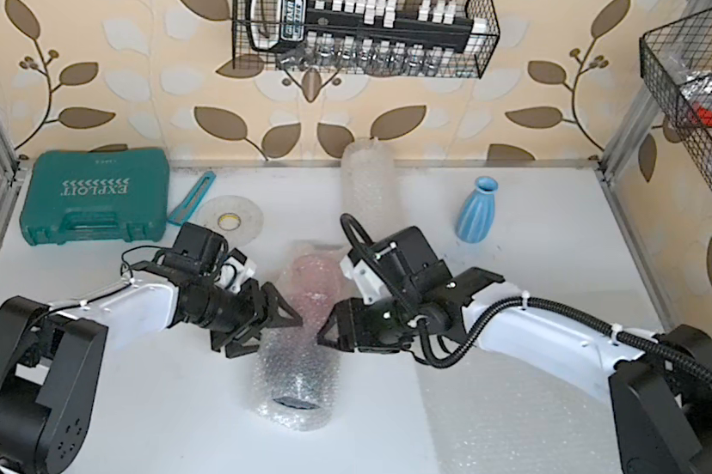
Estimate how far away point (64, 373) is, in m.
0.51
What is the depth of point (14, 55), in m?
1.08
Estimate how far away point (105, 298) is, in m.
0.61
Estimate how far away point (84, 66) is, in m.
1.09
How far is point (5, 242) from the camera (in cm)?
112.1
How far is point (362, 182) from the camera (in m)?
1.11
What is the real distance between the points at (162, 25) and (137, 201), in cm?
30.3
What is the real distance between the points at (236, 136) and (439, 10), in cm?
49.6
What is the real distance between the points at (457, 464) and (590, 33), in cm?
72.2
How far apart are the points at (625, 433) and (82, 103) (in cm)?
98.2
